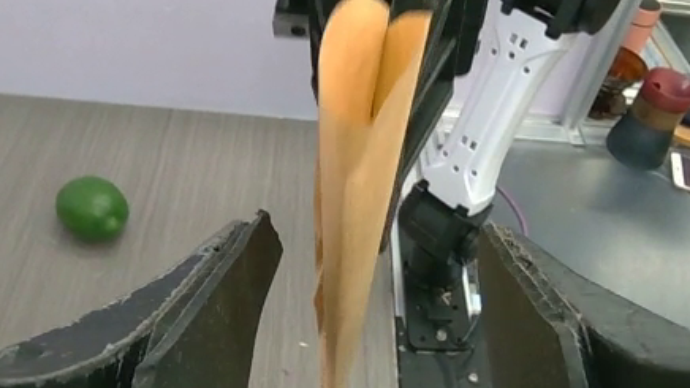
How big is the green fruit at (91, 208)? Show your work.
True size ≈ 7.9 cm
Opposite edges: (66, 183), (118, 234)
Size in pixels = √((118 − 66)² + (234 − 183)²) = 73 px
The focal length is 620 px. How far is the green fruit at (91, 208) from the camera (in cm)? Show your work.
Distance from the camera = focal length × true size ÷ size in pixels = 620 × 7.9 ÷ 73 = 67.1 cm
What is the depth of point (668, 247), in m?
0.816
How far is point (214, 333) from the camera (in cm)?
10.3
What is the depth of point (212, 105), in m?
0.905
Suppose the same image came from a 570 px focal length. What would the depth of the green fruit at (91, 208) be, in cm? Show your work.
Distance from the camera = focal length × true size ÷ size in pixels = 570 × 7.9 ÷ 73 = 61.7 cm
